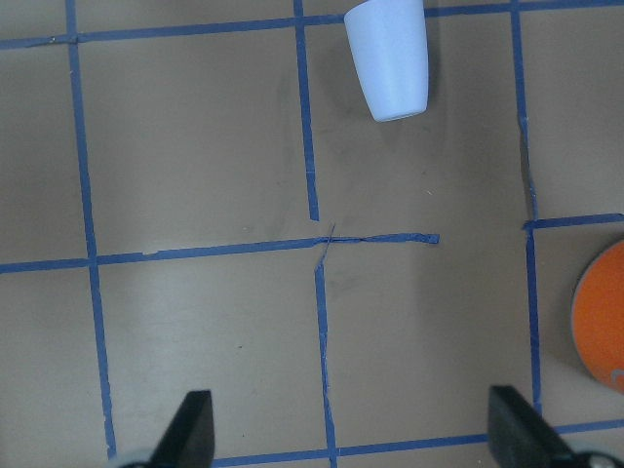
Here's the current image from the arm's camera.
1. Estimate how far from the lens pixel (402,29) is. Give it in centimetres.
42.2 cm.
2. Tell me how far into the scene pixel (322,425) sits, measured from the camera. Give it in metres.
0.504 m.
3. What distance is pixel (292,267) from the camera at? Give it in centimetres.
49.7 cm.
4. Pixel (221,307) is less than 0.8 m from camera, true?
Yes.
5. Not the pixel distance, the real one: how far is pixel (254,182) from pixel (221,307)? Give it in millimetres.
141 mm.
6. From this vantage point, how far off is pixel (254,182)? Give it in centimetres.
49.2 cm.
